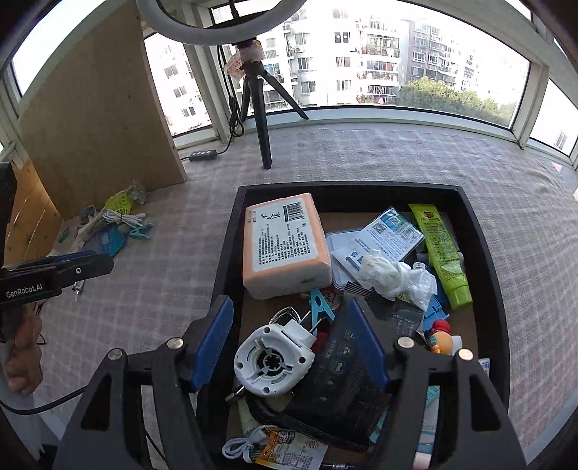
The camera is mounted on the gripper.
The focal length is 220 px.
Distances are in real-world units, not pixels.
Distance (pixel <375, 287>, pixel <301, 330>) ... 2.9 in
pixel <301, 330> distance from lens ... 6.7 in
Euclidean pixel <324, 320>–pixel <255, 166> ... 11.6 in
